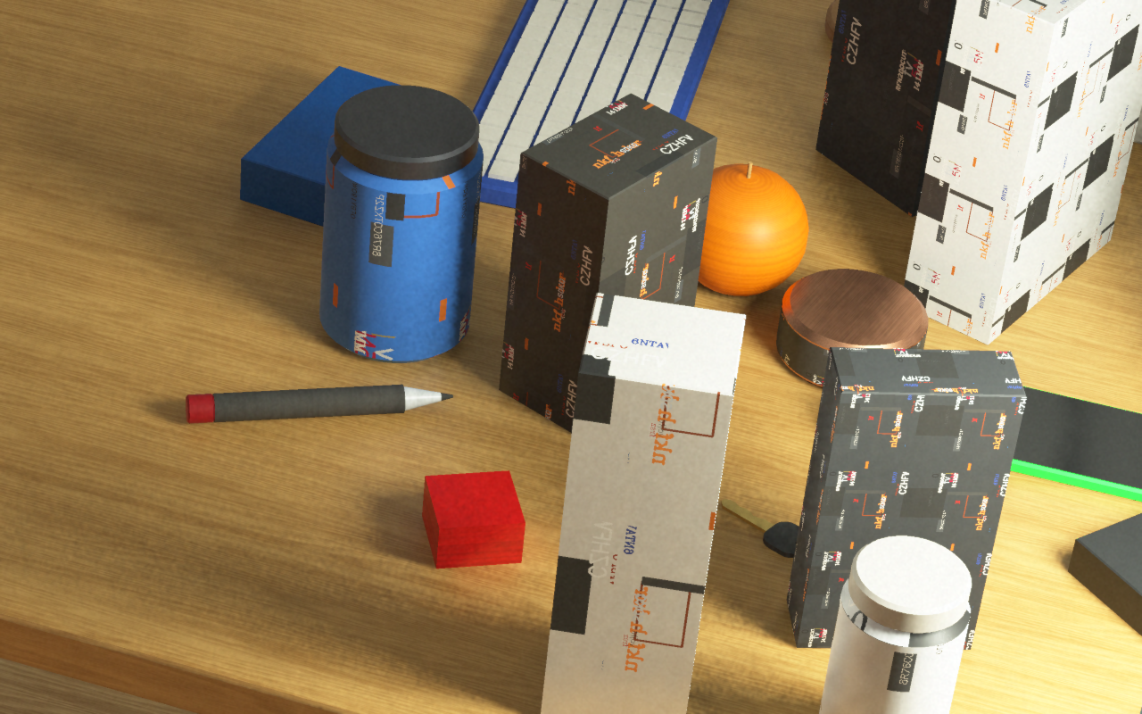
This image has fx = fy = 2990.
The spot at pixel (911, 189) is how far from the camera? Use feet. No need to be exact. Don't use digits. six feet
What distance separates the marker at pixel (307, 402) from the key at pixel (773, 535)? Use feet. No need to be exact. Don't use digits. one foot
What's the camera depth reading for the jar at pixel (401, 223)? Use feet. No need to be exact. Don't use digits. five feet
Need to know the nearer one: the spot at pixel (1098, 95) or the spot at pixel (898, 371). the spot at pixel (898, 371)
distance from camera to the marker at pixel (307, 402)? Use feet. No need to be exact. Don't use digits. five feet
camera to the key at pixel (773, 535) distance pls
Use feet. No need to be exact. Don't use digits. five feet
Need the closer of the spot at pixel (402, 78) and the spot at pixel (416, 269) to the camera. the spot at pixel (416, 269)
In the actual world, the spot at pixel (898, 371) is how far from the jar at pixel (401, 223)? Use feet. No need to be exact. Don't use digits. one foot
